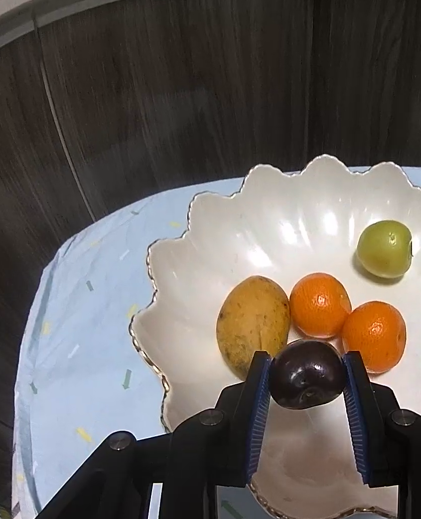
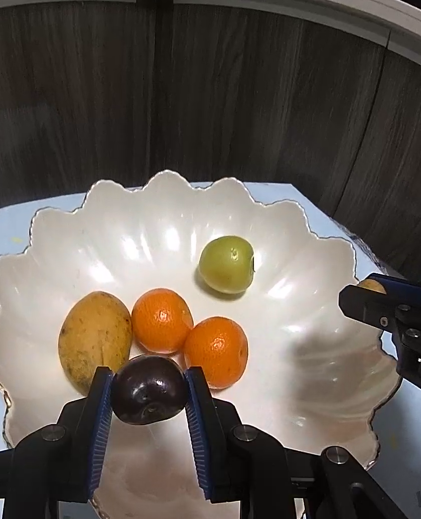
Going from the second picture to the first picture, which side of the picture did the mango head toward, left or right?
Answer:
right
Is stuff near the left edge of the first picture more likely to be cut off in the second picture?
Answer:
yes
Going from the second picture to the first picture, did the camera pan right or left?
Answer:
left
